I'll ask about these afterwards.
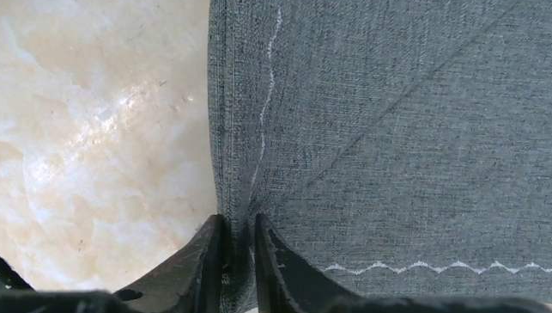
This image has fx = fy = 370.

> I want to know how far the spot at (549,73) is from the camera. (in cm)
Approx. 19.7 cm
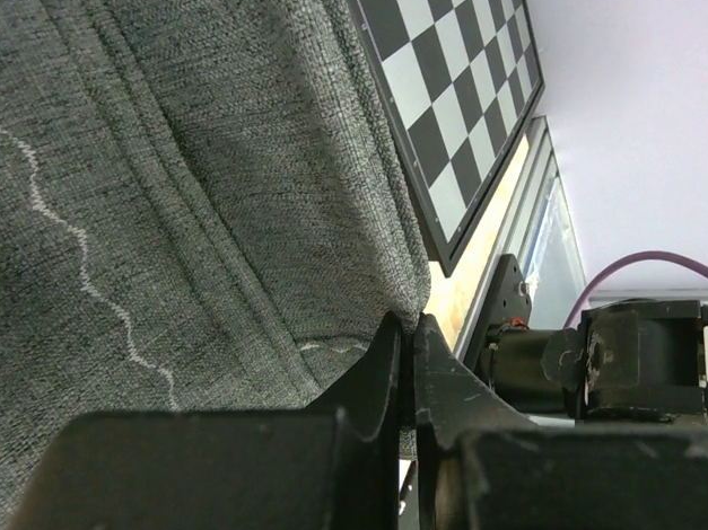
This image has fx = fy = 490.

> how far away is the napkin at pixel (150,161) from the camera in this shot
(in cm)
Approx. 14.2 cm
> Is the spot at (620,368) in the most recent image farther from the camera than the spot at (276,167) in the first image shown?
Yep
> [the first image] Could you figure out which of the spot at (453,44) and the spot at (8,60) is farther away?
The spot at (453,44)
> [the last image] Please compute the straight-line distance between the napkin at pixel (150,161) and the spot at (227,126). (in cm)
Approx. 2.3 cm
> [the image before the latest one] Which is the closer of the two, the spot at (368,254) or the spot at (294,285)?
The spot at (294,285)
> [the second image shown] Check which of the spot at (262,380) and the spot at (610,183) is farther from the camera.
The spot at (610,183)
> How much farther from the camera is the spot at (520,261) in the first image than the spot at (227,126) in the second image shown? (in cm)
6.9 cm
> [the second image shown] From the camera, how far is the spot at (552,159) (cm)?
Approx. 55.0 cm
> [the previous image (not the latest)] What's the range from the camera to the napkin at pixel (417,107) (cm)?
Approx. 18.7 cm
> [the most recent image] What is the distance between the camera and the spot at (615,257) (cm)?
Approx. 61.9 cm
